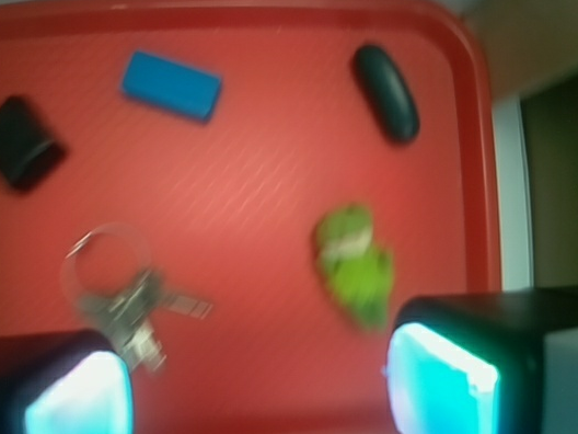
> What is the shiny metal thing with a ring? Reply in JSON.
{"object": "keys on a key ring"}
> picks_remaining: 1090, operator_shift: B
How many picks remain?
There are 1090 picks remaining.
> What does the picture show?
A robot or hand-held gripper is over a red tray holding keys on a ring, a green toy, a blue block and a couple of dark objects.
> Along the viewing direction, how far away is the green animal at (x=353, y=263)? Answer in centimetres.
21.1 centimetres
